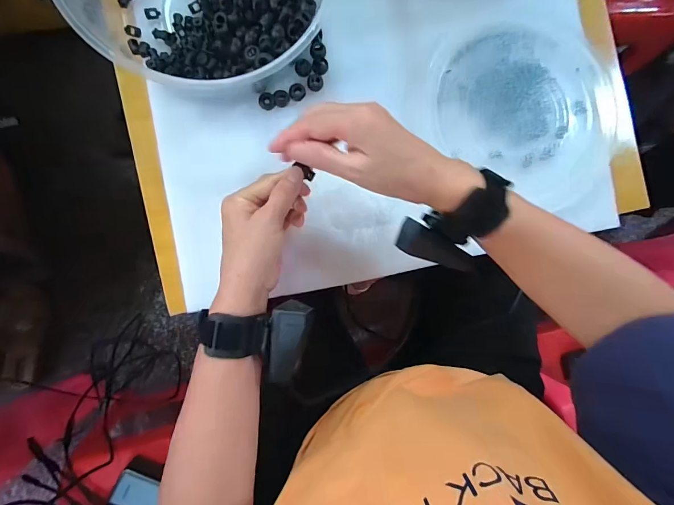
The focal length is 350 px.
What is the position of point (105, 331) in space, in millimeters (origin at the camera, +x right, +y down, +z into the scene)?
(-617, 210, 933)

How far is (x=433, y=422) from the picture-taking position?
0.996 feet

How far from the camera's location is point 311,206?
395 mm

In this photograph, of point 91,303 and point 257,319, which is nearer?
point 257,319

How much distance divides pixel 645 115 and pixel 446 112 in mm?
763

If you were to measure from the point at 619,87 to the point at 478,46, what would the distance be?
0.655 ft

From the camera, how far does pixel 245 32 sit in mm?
366

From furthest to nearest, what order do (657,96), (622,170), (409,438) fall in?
1. (657,96)
2. (622,170)
3. (409,438)

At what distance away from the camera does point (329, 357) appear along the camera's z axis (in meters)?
0.52

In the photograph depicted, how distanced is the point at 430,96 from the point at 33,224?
3.134ft

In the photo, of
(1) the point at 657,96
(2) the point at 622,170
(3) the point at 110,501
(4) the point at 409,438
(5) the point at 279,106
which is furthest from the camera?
(1) the point at 657,96

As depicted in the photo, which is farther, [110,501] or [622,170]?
[110,501]

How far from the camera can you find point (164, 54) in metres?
0.38

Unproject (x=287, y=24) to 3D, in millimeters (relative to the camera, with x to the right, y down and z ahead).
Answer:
(-50, -229, 352)

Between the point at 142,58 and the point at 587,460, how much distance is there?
52.2 cm

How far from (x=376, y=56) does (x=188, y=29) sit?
0.21 metres

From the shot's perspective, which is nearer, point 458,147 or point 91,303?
point 458,147

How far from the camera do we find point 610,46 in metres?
0.47

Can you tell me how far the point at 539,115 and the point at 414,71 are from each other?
16.8 cm

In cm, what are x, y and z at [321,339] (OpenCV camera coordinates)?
(-2.3, 13.0, 52.4)

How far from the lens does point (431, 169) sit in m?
0.28

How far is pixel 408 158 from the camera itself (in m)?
0.28

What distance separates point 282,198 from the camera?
1.055 feet
